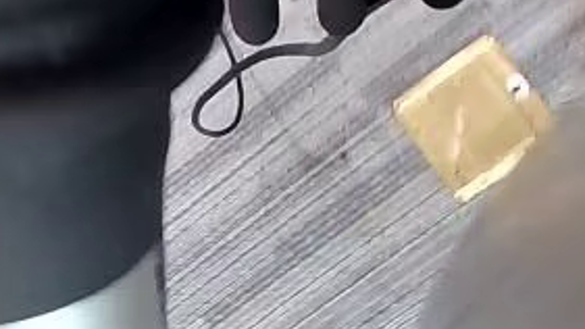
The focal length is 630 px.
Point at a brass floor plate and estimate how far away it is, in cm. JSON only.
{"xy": [467, 115], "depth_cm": 55.5}
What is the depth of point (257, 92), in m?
0.615
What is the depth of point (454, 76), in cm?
56.2
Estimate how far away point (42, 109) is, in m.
0.050
